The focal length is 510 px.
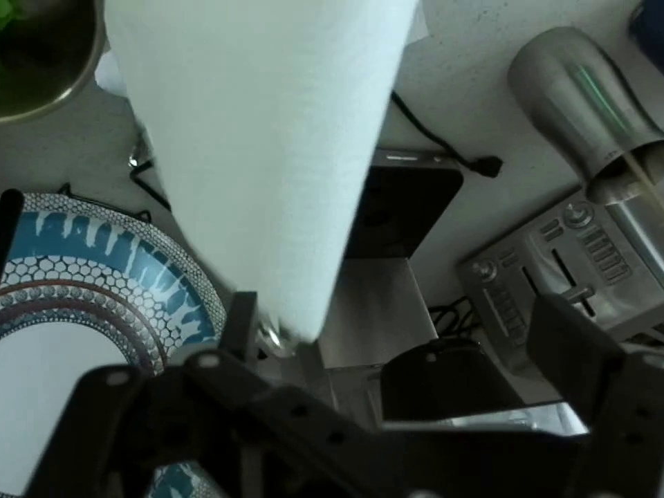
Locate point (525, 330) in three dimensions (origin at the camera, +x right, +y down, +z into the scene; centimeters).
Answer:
(26.7, 11.4, 72.7)

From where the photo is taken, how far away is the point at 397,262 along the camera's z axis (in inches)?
29.34

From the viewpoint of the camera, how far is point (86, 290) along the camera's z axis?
53.1 cm

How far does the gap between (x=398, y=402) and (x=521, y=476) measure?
41.7 cm

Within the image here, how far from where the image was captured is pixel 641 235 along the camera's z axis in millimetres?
662

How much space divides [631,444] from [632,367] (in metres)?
0.036

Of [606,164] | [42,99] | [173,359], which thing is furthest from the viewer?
[173,359]

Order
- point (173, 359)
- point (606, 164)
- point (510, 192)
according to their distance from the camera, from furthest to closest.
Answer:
point (510, 192) → point (173, 359) → point (606, 164)

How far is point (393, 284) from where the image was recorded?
72.1 cm

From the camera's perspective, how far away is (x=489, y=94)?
554mm

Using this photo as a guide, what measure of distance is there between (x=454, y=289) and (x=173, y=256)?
524mm

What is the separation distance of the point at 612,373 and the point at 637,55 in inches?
21.70

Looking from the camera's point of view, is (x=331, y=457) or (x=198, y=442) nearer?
(x=331, y=457)

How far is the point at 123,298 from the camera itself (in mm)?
556

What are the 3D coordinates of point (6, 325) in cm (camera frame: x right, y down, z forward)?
(-32.2, 7.6, 48.0)

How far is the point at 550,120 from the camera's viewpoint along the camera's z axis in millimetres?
495

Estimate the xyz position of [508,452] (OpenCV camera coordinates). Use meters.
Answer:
(0.031, 0.036, 0.092)

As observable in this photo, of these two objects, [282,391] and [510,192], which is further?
[510,192]

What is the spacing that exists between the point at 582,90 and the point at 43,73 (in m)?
0.447

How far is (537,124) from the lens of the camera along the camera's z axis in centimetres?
51.6

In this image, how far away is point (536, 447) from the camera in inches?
3.66

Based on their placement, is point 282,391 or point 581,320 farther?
point 581,320

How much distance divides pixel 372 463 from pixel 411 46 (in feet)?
1.529
